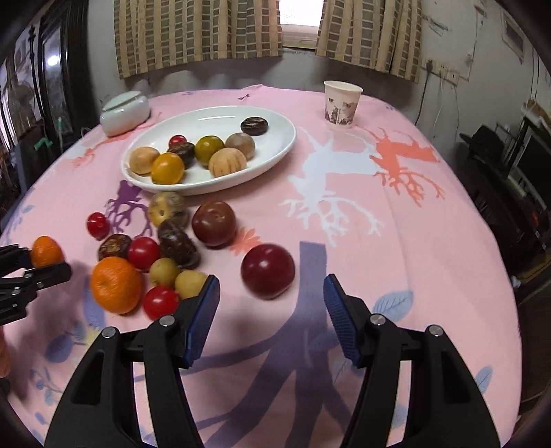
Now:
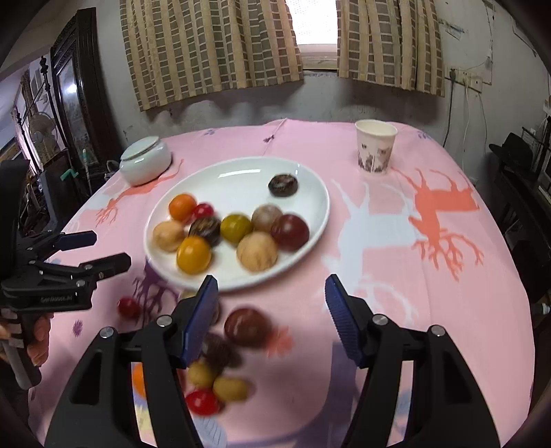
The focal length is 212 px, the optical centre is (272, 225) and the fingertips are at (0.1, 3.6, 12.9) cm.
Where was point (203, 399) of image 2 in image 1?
[163, 296]
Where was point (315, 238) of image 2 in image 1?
[282, 156]
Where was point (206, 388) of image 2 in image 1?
[167, 285]
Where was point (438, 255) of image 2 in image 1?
[398, 184]
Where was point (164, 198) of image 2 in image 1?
[141, 137]
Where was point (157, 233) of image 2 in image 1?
[134, 156]
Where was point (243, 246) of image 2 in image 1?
[216, 155]
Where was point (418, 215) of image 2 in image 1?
[379, 155]
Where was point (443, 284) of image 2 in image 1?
[405, 205]
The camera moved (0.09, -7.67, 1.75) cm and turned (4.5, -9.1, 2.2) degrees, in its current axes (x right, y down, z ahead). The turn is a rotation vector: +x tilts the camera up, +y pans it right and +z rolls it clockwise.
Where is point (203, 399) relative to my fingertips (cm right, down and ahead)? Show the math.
In image 1: (163, 296)
Lens distortion: too large to triangulate
Estimated depth ~ 11.9 cm
Right of the camera ~ -5.5 cm
Down from the camera ~ 13.9 cm
Offset = (right, down, depth) - fingertips = (-5.5, 13.9, 11.9) - (0.1, 3.6, 12.9) = (-5.6, 10.3, -1.0) cm
Between the fingers? no
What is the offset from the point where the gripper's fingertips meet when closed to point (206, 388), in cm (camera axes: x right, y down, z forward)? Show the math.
In image 1: (167, 285)
Lens distortion: too large to triangulate
Estimated depth ~ 13.1 cm
Right of the camera ~ -5.5 cm
Down from the camera ~ 13.6 cm
Offset = (right, down, depth) - fingertips = (-5.5, 13.6, 13.1) - (0.1, 3.6, 12.9) = (-5.6, 10.0, 0.2) cm
Between the fingers? no
